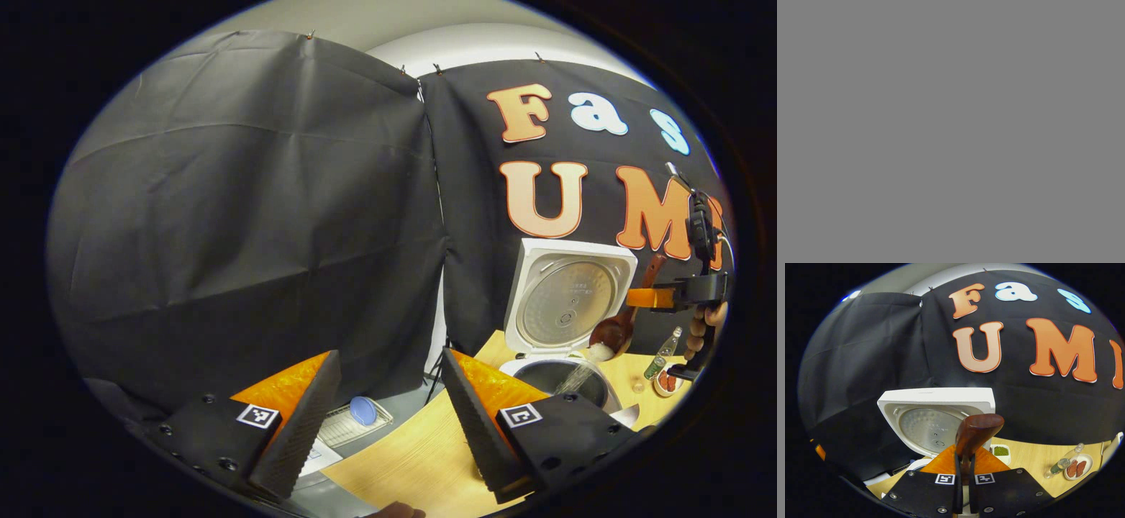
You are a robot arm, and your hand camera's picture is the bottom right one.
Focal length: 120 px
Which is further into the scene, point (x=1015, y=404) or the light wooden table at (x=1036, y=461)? The more distant is point (x=1015, y=404).
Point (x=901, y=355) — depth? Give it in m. 0.778 m, roughly.
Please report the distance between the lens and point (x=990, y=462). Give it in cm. Estimated at 8.5 cm.
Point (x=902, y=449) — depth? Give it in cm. Close to 71.2 cm.
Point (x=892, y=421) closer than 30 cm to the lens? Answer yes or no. Yes
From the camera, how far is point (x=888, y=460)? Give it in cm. Looks like 57.5 cm.
